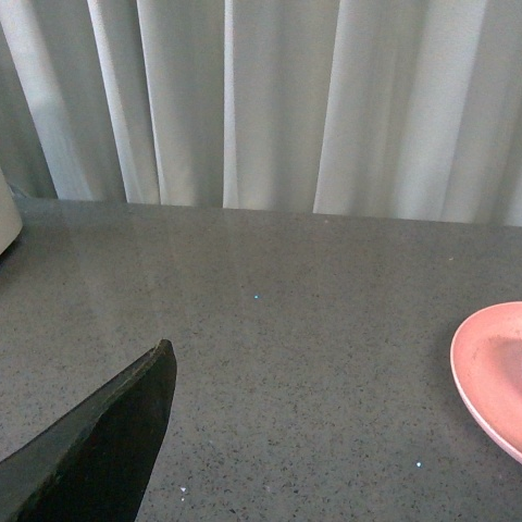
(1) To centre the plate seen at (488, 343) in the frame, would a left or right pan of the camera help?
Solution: right
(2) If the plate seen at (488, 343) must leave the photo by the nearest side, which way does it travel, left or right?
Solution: right
